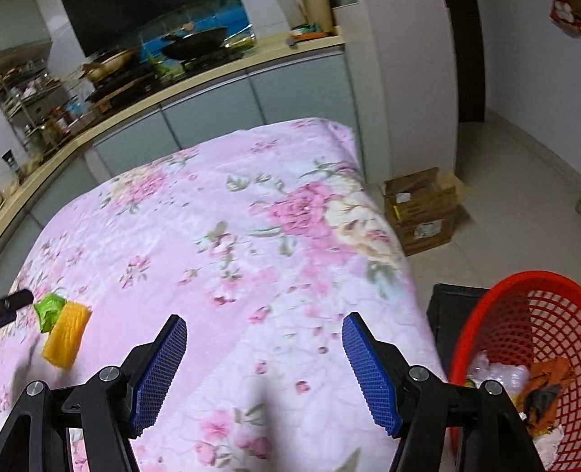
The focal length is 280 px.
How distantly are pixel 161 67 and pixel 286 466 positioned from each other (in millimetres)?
1720

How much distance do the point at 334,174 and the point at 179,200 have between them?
209 millimetres

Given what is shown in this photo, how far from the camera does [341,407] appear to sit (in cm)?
14.0

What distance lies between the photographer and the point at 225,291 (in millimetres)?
227

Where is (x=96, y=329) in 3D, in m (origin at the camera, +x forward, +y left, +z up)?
(0.230, 0.204, -0.098)

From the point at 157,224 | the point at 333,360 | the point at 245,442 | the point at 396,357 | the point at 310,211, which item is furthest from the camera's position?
the point at 157,224

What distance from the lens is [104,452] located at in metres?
0.038

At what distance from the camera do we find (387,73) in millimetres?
732

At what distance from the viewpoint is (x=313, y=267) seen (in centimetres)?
22.0

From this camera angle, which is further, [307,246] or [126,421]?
[307,246]

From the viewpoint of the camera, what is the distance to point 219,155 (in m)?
0.434

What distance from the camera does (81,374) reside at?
191mm

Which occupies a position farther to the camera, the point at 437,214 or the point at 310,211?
the point at 437,214

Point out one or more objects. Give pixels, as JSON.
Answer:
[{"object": "red mesh basket", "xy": [548, 297]}]

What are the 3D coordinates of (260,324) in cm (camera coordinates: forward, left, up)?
(19.6, 2.1, -6.5)

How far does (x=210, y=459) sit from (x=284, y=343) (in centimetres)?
9.5

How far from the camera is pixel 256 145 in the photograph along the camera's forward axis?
17.00 inches

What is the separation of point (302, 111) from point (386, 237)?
0.948m
